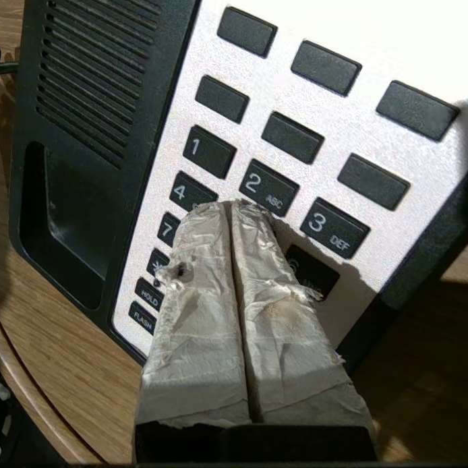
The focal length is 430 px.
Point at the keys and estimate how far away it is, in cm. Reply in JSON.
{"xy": [269, 185], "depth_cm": 11.2}
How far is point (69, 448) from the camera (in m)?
0.26
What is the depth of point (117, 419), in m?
0.23
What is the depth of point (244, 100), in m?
0.11
